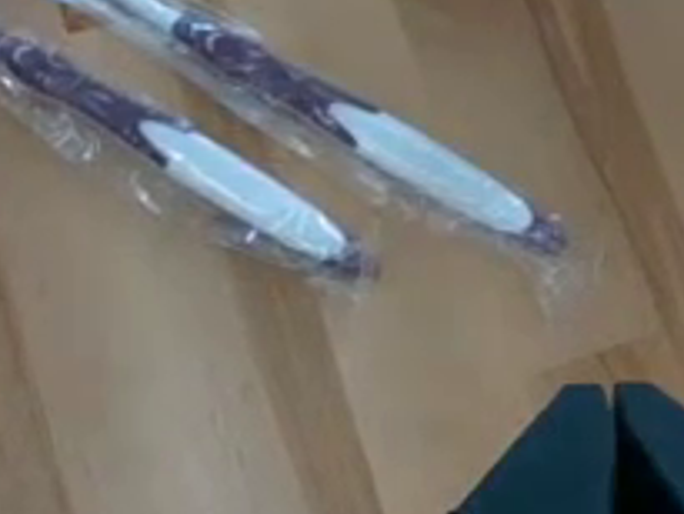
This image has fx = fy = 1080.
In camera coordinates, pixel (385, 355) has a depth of 28.3 cm.
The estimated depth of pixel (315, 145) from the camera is 29.6 cm.
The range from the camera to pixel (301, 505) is 27.5 cm.
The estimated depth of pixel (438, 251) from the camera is 28.9 cm.
